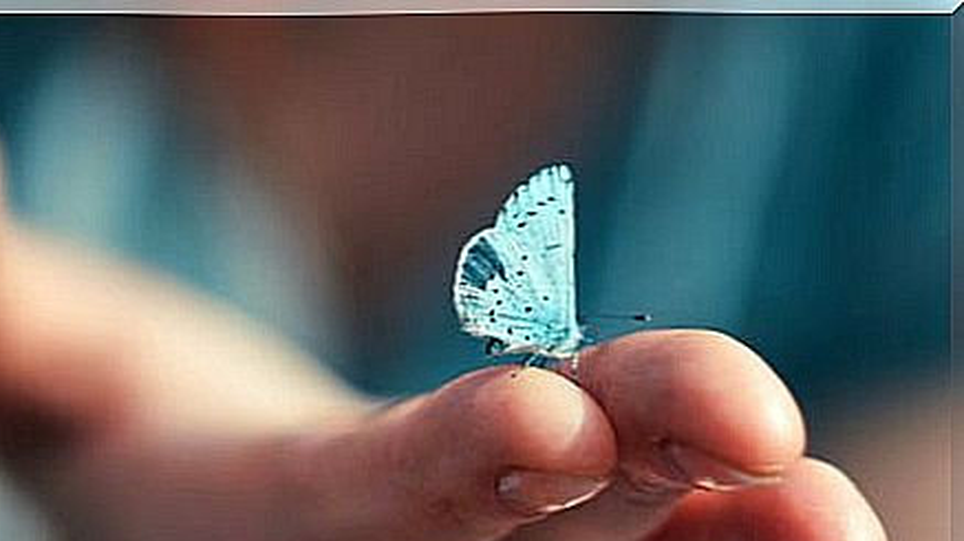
What's the distance from my viewpoint to the butterfly located at (523, 272)? (in centimetres) 24.0cm
In this image, is the surface at (268, 47) over 48cm away from the camera? Reply YES or NO. NO
Depth to the surface at (369, 142), please. (in centimetres) 24.9cm
